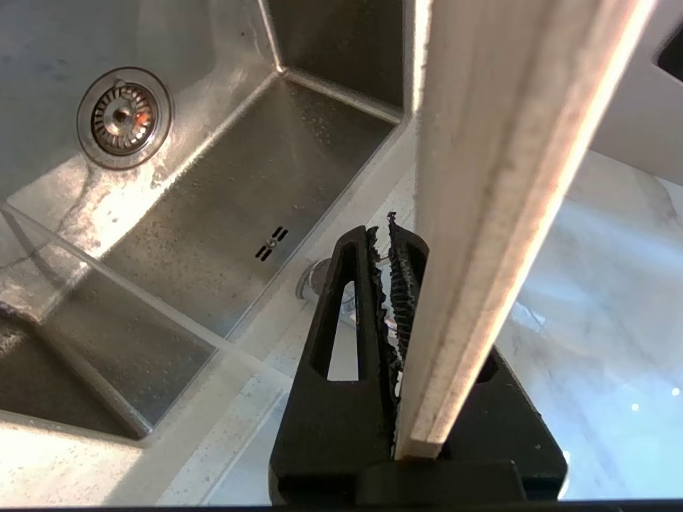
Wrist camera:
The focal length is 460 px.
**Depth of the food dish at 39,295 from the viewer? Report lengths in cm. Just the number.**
not in this picture

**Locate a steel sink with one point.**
225,200

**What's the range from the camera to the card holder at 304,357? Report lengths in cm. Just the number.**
not in the image

